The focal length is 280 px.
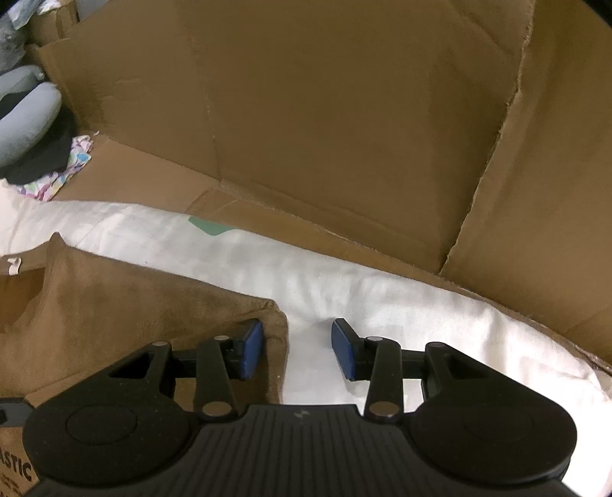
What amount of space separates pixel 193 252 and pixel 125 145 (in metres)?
0.301

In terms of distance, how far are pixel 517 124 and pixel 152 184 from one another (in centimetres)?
33.0

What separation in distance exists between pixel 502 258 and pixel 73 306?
292 millimetres

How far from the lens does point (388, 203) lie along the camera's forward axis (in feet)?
0.564

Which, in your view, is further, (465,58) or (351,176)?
(351,176)

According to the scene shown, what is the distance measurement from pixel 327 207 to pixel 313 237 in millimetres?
26

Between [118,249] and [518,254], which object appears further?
[118,249]

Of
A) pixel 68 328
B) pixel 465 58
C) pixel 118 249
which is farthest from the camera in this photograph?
pixel 118 249

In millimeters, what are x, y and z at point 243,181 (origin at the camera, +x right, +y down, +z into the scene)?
(-57, -73, 249)

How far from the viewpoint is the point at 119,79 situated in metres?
0.239

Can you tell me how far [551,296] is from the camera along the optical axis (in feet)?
0.412

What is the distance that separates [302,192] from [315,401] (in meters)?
0.146

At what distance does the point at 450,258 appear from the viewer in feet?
0.548

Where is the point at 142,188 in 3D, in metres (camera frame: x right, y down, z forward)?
(-0.187, -0.083, 0.280)

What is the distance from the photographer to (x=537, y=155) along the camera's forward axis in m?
0.083

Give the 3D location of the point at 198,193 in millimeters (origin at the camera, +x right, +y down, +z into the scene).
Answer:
(-107, -67, 265)

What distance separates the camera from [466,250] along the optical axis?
15.2 centimetres

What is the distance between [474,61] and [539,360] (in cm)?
16.9

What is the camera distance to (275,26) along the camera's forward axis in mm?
120

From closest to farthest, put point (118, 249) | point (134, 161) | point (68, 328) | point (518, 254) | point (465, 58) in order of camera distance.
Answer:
point (465, 58), point (518, 254), point (68, 328), point (118, 249), point (134, 161)

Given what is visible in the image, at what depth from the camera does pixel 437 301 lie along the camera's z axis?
16.4 cm

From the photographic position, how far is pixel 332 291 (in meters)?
0.176

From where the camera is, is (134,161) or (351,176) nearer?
(351,176)
